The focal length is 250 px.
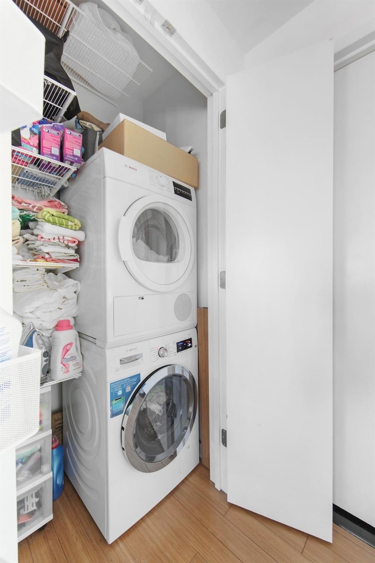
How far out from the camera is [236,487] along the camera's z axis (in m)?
1.34

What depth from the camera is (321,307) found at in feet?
3.73

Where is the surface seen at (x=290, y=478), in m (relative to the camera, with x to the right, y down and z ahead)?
(0.50, 0.96, 1.21)

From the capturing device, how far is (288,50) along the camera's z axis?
1.41 metres

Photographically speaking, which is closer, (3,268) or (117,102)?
(3,268)

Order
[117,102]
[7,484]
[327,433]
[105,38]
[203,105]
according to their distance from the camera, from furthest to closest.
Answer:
1. [117,102]
2. [203,105]
3. [105,38]
4. [327,433]
5. [7,484]

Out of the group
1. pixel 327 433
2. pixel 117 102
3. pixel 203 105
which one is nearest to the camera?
pixel 327 433

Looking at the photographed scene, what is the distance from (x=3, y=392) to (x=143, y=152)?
125cm

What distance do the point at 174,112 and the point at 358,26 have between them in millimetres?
1151

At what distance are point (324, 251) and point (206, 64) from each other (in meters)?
1.13

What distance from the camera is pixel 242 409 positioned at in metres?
1.33

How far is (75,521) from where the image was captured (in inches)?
49.1

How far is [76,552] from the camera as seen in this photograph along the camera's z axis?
1.11 m

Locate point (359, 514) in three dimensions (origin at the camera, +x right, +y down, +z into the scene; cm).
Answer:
(83, 112, 120)

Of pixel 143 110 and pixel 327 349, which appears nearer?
pixel 327 349

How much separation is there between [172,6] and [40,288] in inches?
57.4

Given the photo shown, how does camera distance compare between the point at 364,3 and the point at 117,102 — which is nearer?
the point at 364,3

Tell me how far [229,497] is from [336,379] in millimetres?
856

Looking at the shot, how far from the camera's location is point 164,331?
1399 millimetres

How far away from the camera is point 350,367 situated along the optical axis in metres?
1.23

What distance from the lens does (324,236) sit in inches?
44.4

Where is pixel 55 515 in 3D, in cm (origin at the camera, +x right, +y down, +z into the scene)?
(-68, 120, 128)

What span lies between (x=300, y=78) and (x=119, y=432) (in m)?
1.85
